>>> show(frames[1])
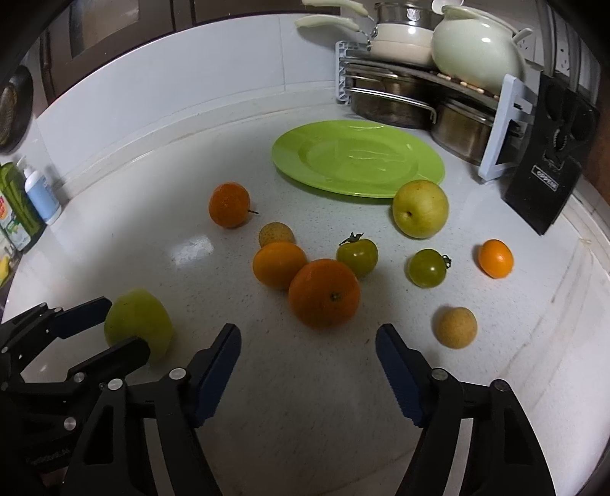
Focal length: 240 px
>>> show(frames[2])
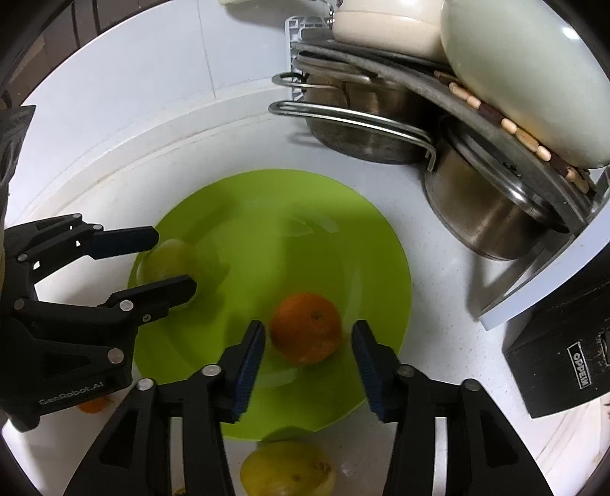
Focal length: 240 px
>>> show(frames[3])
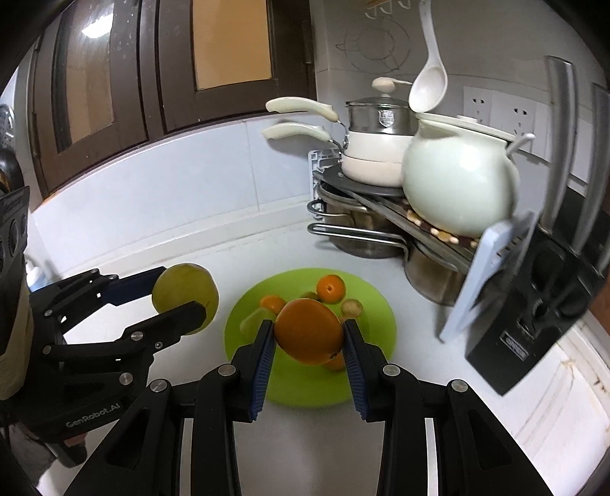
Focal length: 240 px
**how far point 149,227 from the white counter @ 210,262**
168 millimetres

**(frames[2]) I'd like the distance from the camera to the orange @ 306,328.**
124 millimetres

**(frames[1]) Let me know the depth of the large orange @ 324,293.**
125 millimetres

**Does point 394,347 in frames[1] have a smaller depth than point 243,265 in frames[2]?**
yes

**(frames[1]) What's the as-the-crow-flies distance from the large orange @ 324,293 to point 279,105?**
497 millimetres

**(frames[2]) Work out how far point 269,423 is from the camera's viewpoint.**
111 millimetres

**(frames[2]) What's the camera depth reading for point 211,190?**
207 millimetres

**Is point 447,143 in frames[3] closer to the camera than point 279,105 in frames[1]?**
yes

